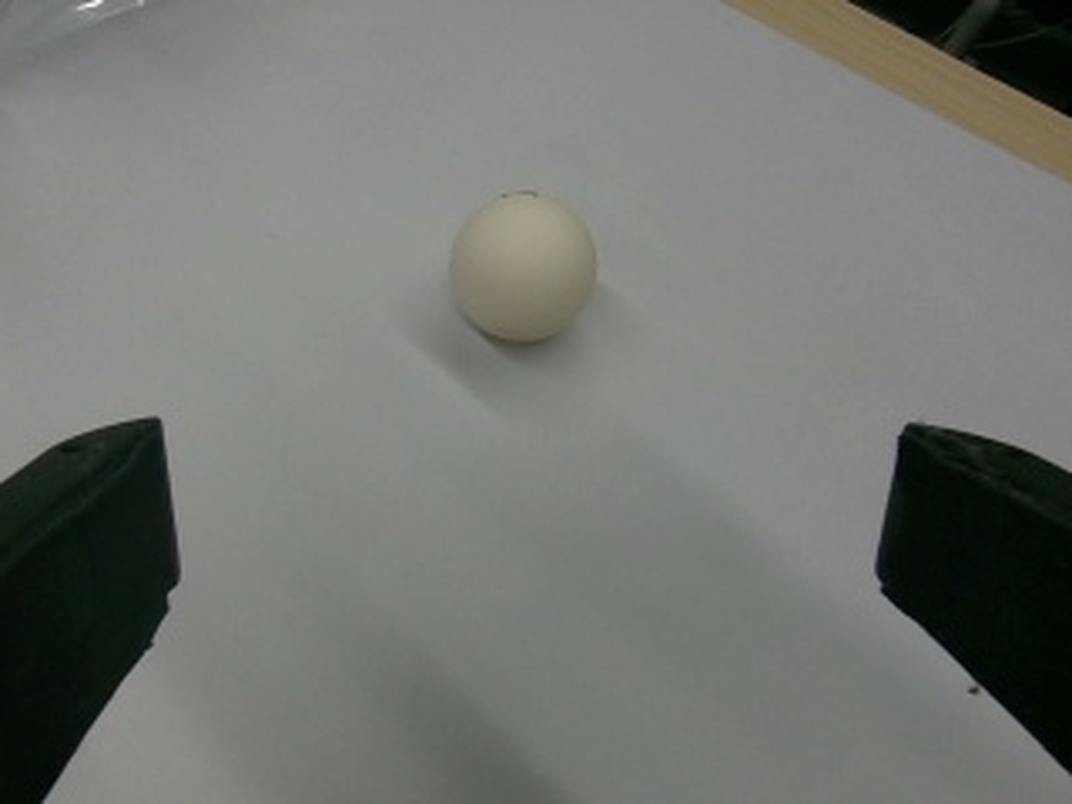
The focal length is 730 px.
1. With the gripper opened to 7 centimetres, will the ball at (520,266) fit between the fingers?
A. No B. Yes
B
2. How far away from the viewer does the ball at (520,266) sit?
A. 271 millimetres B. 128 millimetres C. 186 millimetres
C
